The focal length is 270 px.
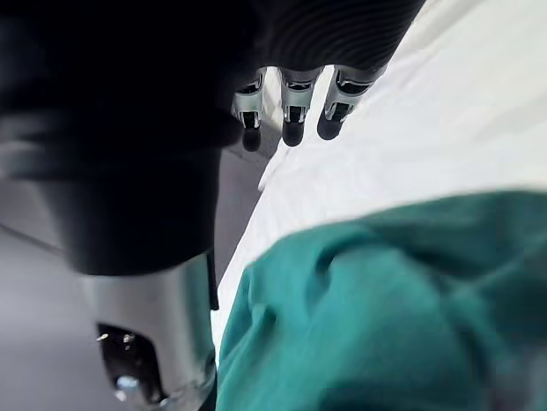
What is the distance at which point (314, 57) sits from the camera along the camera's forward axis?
82 mm

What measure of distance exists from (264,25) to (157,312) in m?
0.071

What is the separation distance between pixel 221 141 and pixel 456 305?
13.5 centimetres

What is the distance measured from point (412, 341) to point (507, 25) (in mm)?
267

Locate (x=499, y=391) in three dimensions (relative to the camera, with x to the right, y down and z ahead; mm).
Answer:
(93, 77, 108)

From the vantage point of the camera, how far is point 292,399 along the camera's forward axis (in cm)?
14.5

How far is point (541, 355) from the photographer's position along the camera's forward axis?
10.9cm

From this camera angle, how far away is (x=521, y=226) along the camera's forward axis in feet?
0.475

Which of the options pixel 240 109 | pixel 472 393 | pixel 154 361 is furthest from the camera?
pixel 240 109

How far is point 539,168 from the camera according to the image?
6.24 inches

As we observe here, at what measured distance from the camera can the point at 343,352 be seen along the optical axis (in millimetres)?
139

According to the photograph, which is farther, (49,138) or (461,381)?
(461,381)

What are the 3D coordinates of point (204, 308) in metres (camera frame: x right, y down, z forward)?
(-0.020, 0.029, 0.074)

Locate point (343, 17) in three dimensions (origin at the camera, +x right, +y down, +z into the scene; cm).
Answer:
(1.7, -4.7, 6.8)

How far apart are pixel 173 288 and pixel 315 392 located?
115 millimetres

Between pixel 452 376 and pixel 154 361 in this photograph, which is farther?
pixel 452 376

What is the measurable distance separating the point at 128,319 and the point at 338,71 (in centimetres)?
11.8

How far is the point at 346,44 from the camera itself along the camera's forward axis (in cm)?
7.9

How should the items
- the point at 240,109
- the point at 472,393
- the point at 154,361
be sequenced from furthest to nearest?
1. the point at 240,109
2. the point at 472,393
3. the point at 154,361

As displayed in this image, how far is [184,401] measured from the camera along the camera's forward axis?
0.075 m

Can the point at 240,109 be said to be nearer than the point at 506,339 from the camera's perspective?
No

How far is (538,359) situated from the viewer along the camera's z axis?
10.8 centimetres

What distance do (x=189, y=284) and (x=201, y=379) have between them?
0.110 feet
